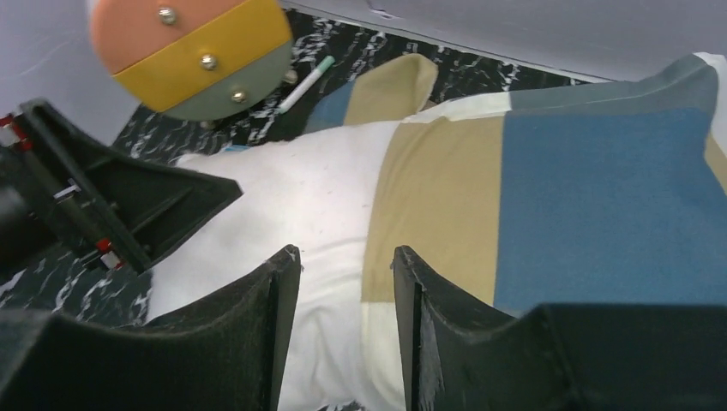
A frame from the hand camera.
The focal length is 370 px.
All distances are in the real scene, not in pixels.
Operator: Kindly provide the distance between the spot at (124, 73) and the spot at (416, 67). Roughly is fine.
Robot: About 0.37 metres.
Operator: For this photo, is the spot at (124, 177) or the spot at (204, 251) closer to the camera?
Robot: The spot at (124, 177).
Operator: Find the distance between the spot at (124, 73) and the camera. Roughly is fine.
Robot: About 0.46 metres.
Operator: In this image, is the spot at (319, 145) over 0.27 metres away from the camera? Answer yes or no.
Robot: Yes.
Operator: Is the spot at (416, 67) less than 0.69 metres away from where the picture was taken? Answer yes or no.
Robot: Yes.
